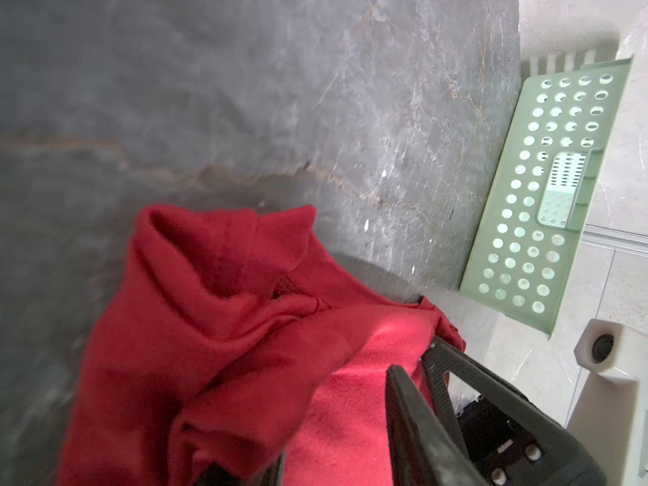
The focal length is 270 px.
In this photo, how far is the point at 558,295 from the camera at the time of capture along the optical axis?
22.4cm

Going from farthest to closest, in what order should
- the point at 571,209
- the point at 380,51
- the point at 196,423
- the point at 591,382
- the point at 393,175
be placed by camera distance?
the point at 571,209, the point at 591,382, the point at 393,175, the point at 380,51, the point at 196,423

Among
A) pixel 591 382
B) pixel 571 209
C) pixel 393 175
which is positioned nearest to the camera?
pixel 393 175

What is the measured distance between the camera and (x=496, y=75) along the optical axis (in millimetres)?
211

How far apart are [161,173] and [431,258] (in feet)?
0.613

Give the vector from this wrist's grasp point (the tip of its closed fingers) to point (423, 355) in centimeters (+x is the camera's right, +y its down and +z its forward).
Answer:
(5.9, 1.9, 7.4)

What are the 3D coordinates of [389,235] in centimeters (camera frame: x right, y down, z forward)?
(3.6, -0.4, 14.7)

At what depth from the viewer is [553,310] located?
0.737ft

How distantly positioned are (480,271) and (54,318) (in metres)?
0.302

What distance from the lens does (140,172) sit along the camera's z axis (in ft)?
0.195

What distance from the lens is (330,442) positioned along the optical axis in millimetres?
129

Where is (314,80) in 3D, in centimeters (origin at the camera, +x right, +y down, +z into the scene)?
(-0.3, -4.8, 8.5)

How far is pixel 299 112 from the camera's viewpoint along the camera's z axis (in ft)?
0.275

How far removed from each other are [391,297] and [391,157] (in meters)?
0.081

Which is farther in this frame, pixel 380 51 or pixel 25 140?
pixel 380 51

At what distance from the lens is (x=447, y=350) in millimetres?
168

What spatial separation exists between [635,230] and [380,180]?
763mm

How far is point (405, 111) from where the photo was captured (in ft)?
0.416

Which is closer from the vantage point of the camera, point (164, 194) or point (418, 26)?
point (164, 194)

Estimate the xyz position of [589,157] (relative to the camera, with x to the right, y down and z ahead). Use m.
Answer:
(0.233, -0.070, 0.223)

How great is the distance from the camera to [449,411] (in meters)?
0.164

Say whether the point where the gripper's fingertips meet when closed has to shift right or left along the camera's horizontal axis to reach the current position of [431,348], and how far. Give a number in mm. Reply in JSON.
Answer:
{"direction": "right", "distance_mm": 64}

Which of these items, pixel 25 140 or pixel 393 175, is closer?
pixel 25 140

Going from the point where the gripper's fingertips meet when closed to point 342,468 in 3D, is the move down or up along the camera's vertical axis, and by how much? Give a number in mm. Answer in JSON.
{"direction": "down", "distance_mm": 56}

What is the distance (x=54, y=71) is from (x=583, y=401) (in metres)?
0.260

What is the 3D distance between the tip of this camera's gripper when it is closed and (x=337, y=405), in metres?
0.037

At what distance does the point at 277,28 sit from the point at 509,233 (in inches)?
10.82
